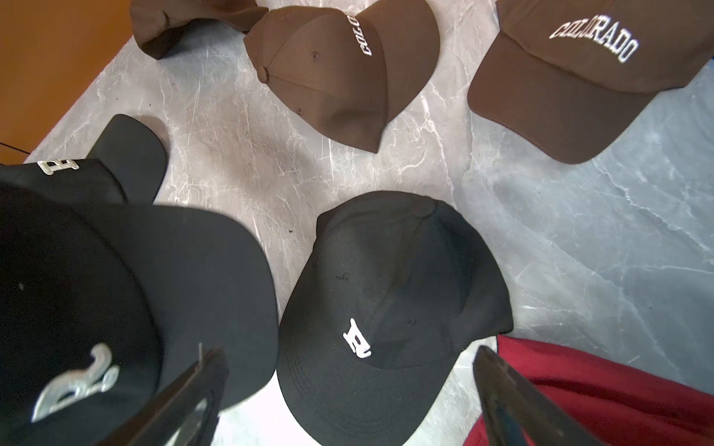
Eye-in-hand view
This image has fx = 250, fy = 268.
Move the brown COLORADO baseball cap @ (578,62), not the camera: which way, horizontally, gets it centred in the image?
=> Left
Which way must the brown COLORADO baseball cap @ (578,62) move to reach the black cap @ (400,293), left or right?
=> Left
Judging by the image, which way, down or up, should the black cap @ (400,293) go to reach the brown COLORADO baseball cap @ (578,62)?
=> Up
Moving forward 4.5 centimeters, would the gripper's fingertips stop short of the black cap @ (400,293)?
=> Yes
